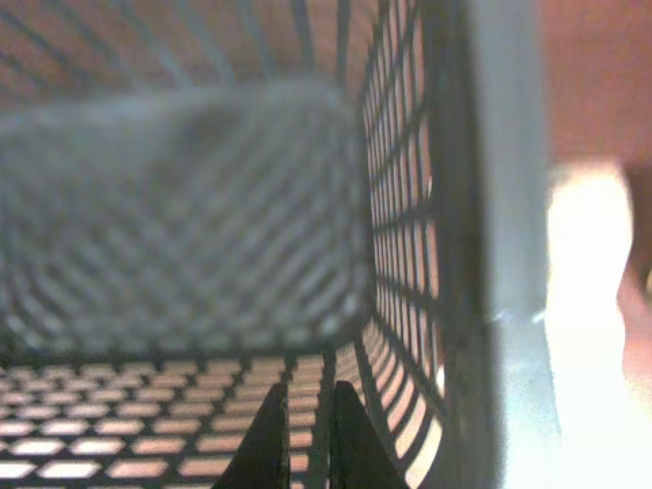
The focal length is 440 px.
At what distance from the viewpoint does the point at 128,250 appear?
38.8cm

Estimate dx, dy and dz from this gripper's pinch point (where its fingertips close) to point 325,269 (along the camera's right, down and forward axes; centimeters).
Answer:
(0.2, -1.4, 27.7)

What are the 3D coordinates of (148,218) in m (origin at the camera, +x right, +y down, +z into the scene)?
(-0.157, -0.024, 0.387)

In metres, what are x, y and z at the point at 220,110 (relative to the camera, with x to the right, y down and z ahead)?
(-0.091, -0.116, 0.379)

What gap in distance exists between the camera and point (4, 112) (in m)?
0.386

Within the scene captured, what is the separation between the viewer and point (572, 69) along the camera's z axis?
0.378 meters

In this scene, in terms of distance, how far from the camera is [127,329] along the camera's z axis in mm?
386

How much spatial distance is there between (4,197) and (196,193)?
0.607 ft

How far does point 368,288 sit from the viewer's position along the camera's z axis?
368mm

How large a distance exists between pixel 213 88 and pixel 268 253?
150 millimetres

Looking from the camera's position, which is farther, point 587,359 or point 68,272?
point 68,272

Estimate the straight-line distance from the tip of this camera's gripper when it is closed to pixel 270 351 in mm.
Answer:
290

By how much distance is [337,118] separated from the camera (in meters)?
0.373

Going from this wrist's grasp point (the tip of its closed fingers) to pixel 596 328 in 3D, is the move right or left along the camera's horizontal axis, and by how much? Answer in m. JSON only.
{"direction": "right", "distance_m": 0.218}

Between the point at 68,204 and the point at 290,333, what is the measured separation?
0.233 m

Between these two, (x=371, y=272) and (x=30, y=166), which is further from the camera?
(x=30, y=166)

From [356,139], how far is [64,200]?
0.269 m

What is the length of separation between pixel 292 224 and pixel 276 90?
0.116 metres

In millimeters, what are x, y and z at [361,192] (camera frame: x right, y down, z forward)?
(30, -44, 371)

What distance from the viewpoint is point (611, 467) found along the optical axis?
0.373 metres

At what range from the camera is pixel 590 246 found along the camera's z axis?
1.155 feet

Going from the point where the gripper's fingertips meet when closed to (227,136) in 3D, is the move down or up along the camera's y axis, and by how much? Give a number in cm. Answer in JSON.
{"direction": "up", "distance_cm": 12.8}

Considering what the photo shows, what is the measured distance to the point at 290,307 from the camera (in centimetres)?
37.4

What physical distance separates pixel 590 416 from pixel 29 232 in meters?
0.520
